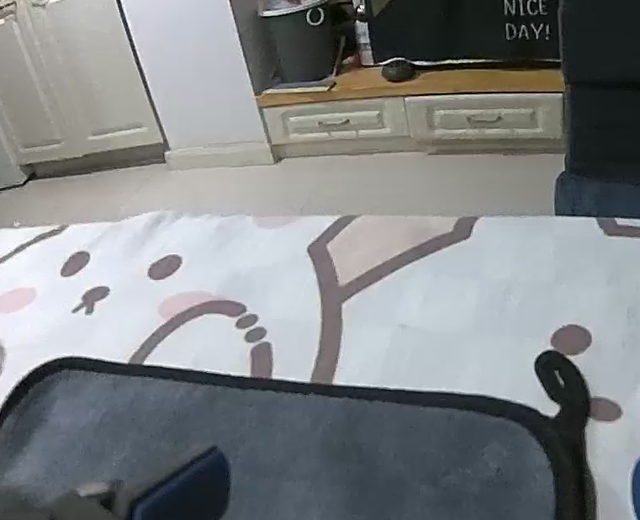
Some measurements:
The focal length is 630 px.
- Let me know the depth of the spot at column 446, row 517. Roughly is fine.
- 0.2 m
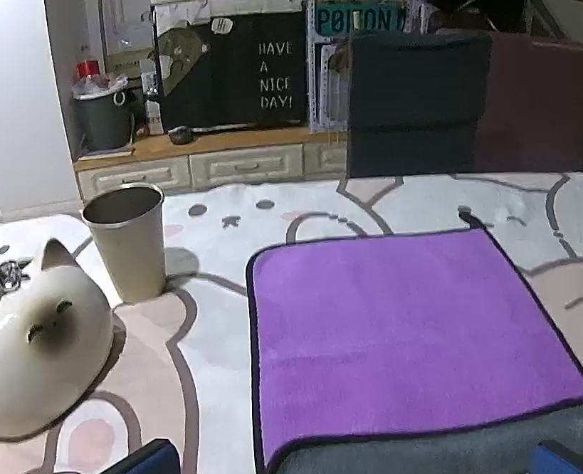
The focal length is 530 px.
- Let me know the depth of the spot at column 242, row 385. Roughly is fine.
- 0.4 m
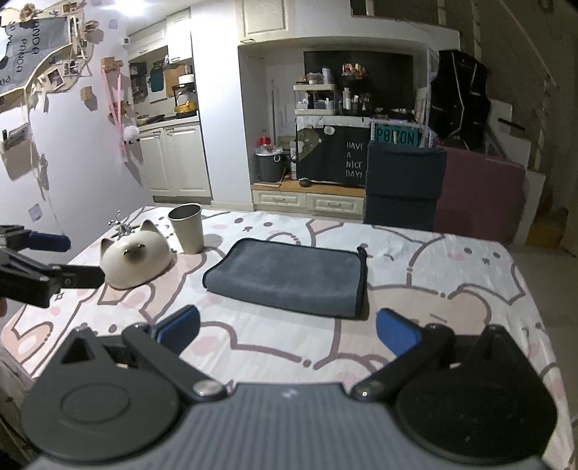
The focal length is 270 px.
- Let me know the depth of the spot at column 267, row 193. Roughly is fine.
- 2.4 m
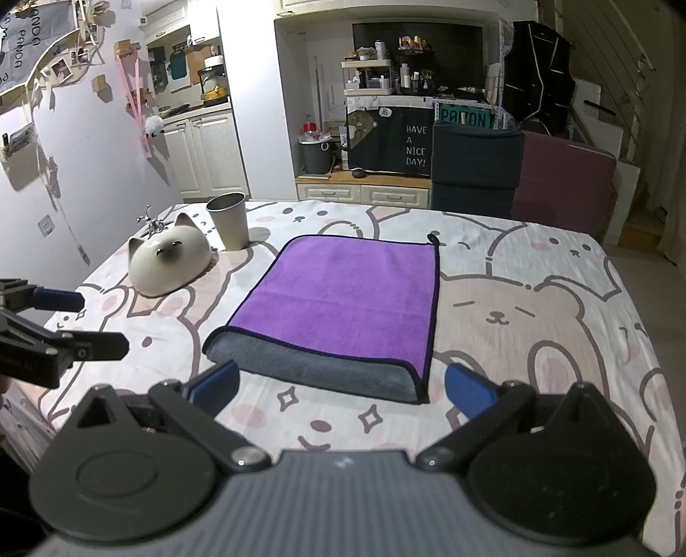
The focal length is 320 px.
- Let me know the depth of the spot at column 147, row 369. Roughly is fine.
- 0.4 m
